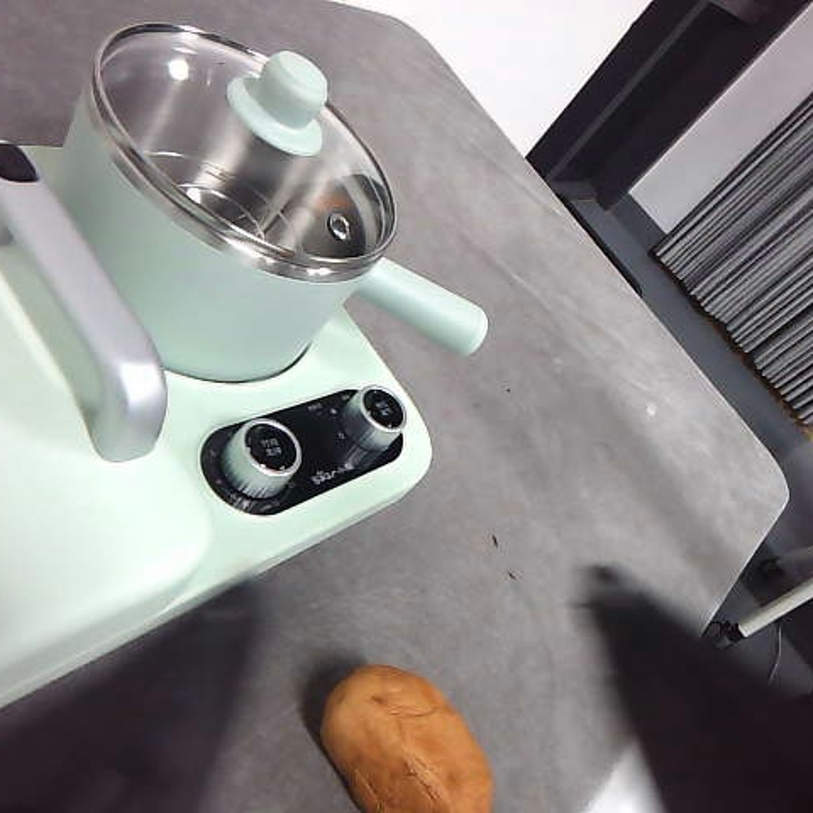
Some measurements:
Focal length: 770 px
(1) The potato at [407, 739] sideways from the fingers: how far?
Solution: left 1.1 centimetres
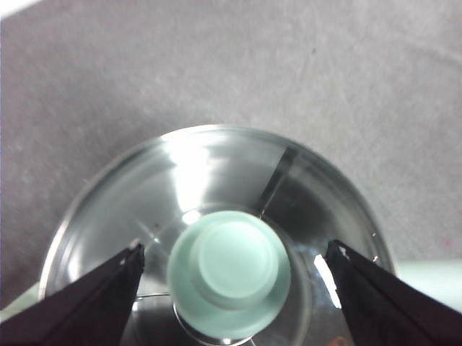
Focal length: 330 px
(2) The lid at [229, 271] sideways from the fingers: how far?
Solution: left 0.3 centimetres
